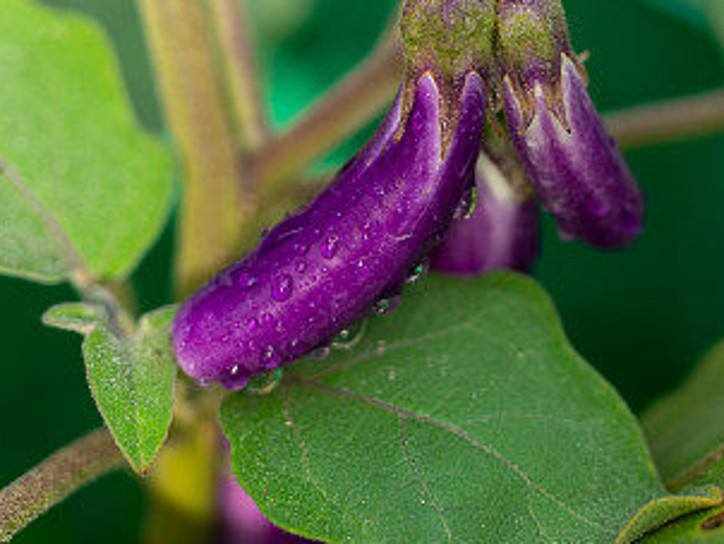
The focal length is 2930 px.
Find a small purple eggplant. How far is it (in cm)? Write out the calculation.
Location: (341, 240)
Endpoints: (195, 379), (485, 101)
Apparent span = √((485 − 195)² + (379 − 101)²) = 402 px
Actual span ≈ 6.0 cm
Distance from the camera = focal length × actual span ÷ apparent span = 2930 × 6.0 ÷ 402 = 43.7 cm
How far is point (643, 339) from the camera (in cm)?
61.6
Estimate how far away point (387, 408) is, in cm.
43.6
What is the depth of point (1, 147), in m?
0.447
